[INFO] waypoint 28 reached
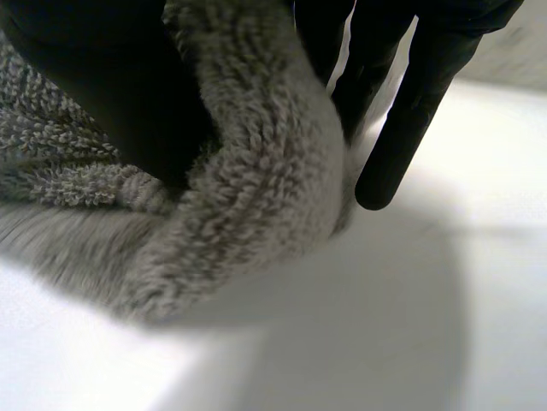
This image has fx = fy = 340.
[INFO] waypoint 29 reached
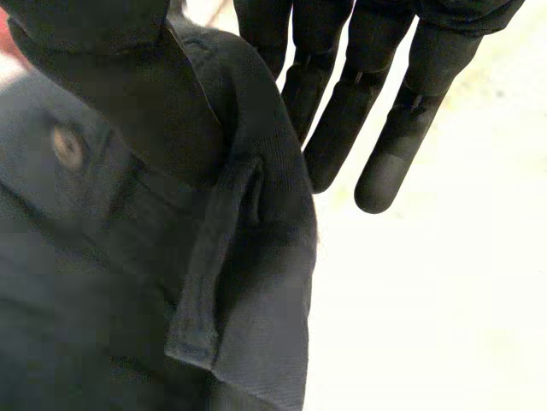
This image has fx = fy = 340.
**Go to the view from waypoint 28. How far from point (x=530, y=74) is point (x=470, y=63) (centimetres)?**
8.3

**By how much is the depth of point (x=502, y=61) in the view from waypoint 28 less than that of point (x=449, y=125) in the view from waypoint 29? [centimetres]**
8.8

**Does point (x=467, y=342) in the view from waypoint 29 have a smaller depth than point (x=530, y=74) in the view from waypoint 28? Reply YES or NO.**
NO

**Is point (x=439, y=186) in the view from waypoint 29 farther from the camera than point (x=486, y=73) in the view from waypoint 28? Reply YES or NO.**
YES

